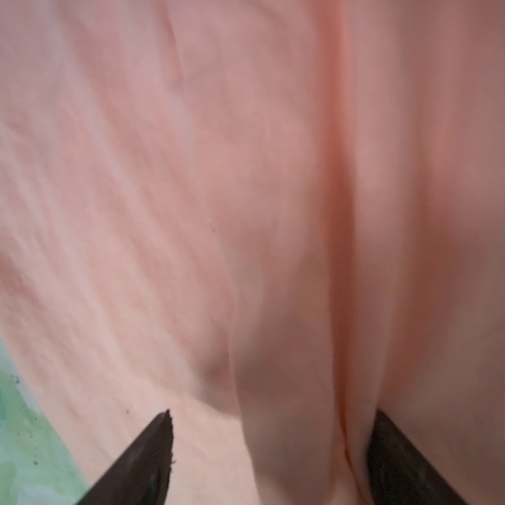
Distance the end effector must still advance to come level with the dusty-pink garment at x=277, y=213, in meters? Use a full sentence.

The remaining forward travel before the fingers are even with the dusty-pink garment at x=277, y=213 is 0.022 m.

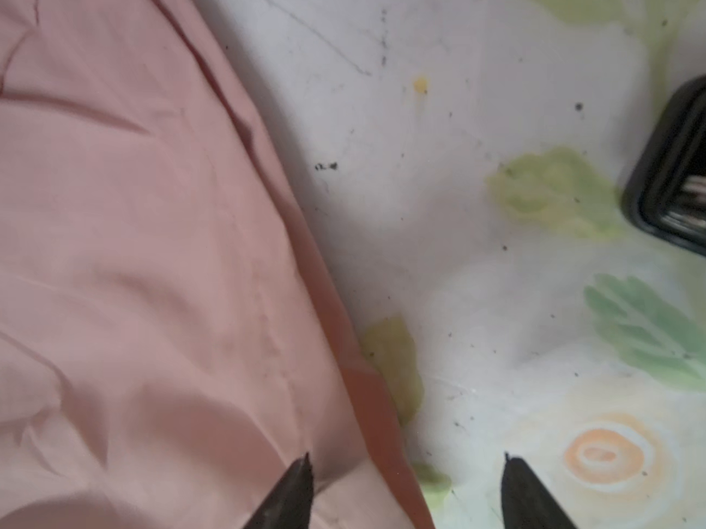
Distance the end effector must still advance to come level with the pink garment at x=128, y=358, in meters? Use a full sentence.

The remaining forward travel before the fingers are even with the pink garment at x=128, y=358 is 0.061 m.

